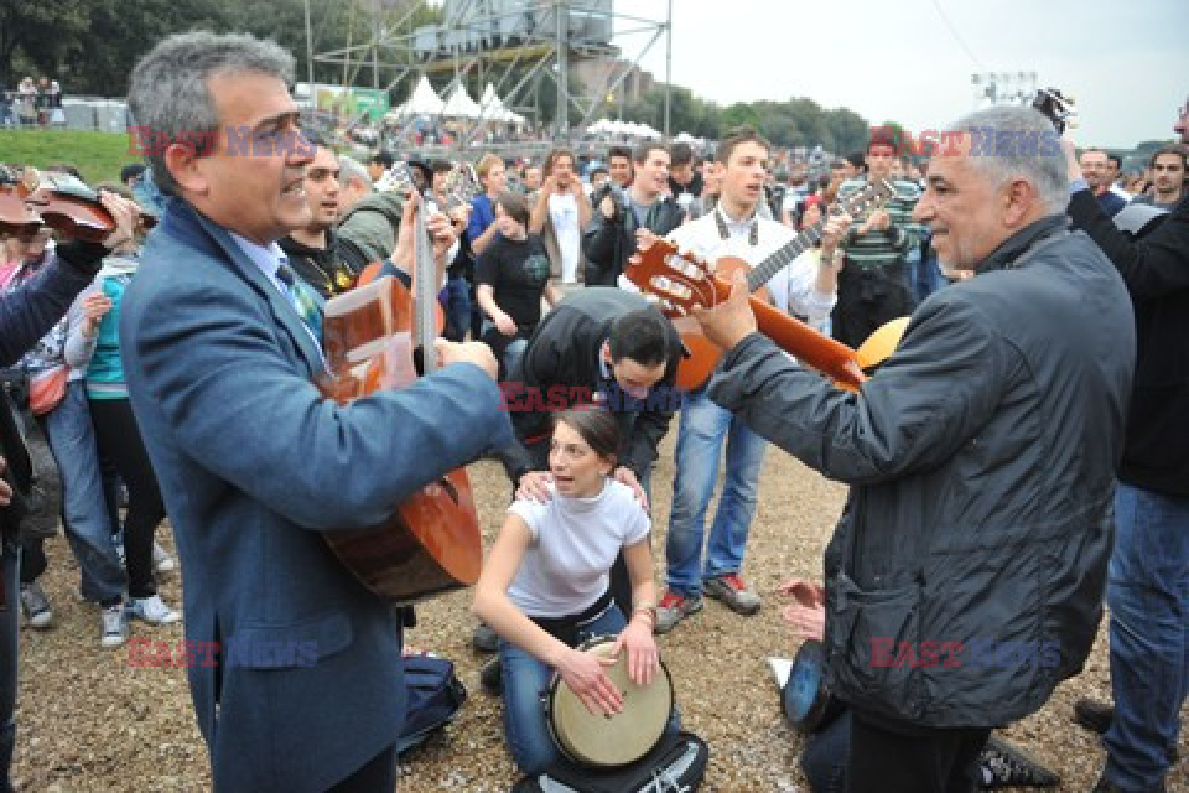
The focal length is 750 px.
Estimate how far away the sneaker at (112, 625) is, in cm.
405.5
